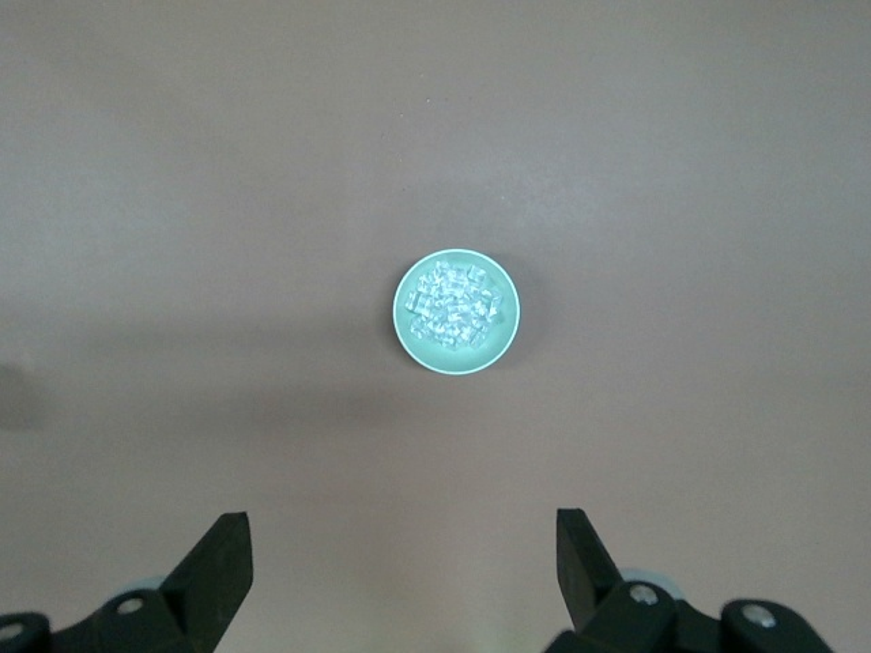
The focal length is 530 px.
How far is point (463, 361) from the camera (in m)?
0.589
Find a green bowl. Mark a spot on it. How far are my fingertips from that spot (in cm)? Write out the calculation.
Where the fingertips would meet: at (403, 520), depth ~ 16.4 cm
Green bowl: at (440, 359), depth ~ 58.9 cm
Forward = object depth - fingertip depth = 58.9 - 16.4 = 42.5 cm
Right of the fingertips ~ 1.3 cm
Down from the fingertips ~ -2.5 cm
Total distance = sqrt(forward**2 + right**2 + down**2) = sqrt(42.5**2 + 1.3**2 + (-2.5)**2) = 42.6 cm
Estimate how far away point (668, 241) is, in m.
0.598
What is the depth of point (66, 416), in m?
0.638
